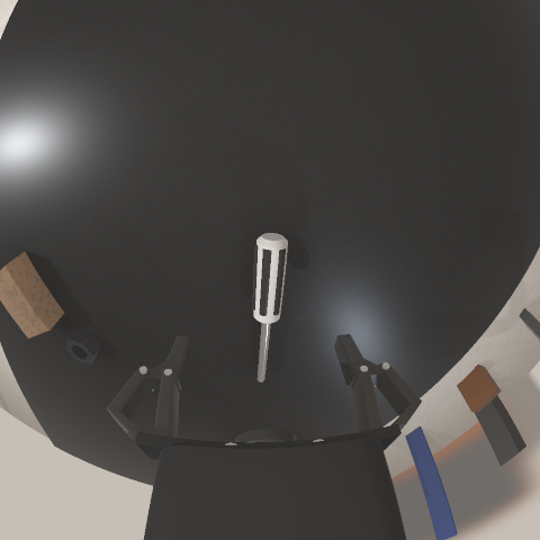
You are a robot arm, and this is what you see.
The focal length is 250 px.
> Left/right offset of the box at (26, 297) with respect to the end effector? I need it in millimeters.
left by 208
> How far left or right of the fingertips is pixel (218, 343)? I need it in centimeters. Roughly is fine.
left by 4
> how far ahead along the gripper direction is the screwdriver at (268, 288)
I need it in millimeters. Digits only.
19
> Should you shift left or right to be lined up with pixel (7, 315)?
left
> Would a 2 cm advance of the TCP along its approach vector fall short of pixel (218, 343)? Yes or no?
yes
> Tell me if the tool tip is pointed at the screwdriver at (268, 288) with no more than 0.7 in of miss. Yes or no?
no
